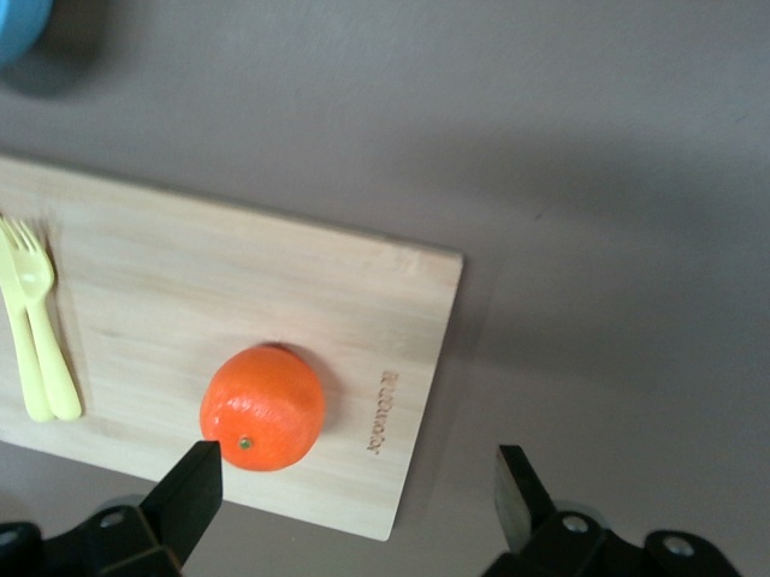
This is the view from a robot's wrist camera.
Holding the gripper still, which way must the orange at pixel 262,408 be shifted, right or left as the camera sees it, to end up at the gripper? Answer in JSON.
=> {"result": "right"}
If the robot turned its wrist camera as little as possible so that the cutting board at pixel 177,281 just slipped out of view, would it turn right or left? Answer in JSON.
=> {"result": "right"}
